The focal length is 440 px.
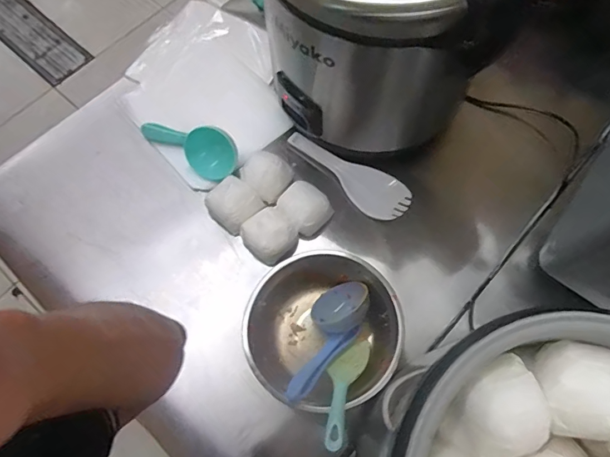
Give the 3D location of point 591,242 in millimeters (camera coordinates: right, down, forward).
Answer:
(396, 20, 590)

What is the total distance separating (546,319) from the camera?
1.312 feet

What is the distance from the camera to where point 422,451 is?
1.225ft

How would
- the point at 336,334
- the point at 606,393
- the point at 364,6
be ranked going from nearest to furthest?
the point at 606,393, the point at 364,6, the point at 336,334

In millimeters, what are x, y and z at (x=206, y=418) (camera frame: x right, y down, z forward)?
(-152, 295, 696)

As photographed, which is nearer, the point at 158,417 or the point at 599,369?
the point at 599,369

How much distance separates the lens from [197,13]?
961mm

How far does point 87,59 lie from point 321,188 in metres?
1.745

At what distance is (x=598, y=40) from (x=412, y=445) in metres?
1.029

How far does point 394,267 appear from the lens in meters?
0.771

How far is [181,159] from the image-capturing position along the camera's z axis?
844mm

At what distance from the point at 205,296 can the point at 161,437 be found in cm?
22.3

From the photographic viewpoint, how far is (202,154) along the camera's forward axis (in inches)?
32.44

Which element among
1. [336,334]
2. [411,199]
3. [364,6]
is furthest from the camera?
[411,199]

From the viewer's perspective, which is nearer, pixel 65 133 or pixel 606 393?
pixel 606 393

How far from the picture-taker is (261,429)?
68.3cm

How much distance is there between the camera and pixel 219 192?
30.83 inches

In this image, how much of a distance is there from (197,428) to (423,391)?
1.435ft

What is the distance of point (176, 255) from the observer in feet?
2.683

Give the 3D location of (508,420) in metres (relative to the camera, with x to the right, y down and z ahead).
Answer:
(0.186, 0.175, 0.394)

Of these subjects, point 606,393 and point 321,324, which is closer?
point 606,393

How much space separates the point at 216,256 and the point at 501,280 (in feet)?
1.627

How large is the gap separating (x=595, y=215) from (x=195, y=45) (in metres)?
0.818
